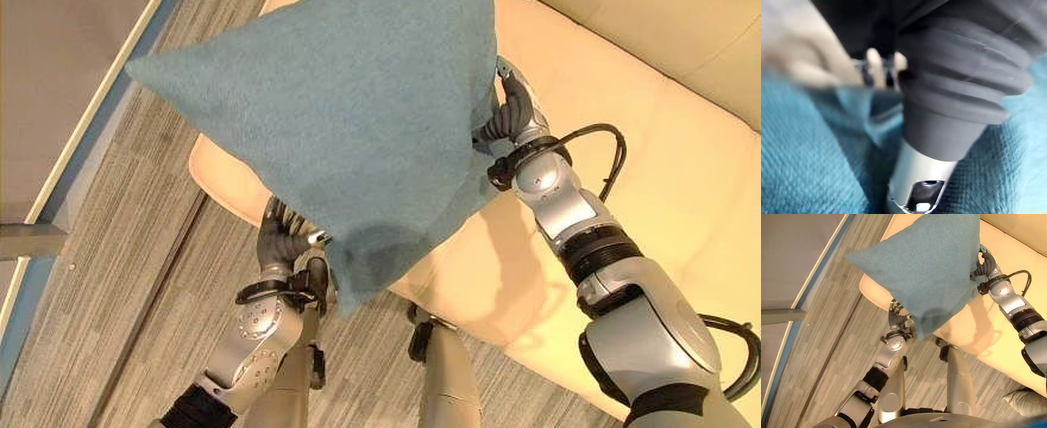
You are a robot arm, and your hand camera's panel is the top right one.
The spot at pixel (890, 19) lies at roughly 10.3 centimetres from the camera.
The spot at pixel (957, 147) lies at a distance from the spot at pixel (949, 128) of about 1.0 centimetres.
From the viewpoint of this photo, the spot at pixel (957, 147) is 6.3 centimetres away.
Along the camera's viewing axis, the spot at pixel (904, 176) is 6.6 centimetres out.
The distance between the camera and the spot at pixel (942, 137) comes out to 6.2 centimetres.
